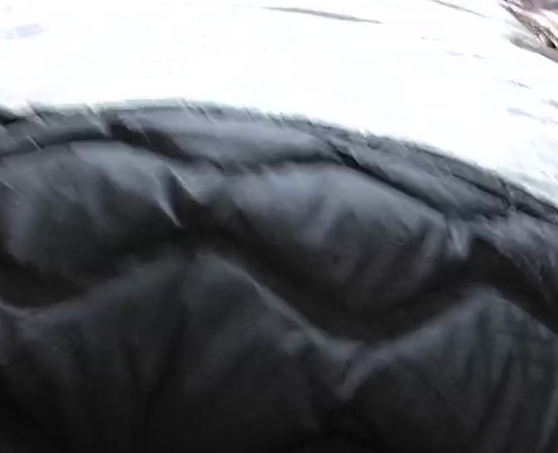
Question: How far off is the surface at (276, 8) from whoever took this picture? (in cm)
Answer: 73.1 centimetres

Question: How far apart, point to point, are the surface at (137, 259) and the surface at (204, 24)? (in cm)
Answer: 55.3 centimetres

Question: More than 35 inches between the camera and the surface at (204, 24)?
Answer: no

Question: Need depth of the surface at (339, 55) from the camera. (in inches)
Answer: 22.2 inches

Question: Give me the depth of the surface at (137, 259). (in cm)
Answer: 13.9 centimetres

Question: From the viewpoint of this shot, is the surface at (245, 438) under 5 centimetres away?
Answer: no

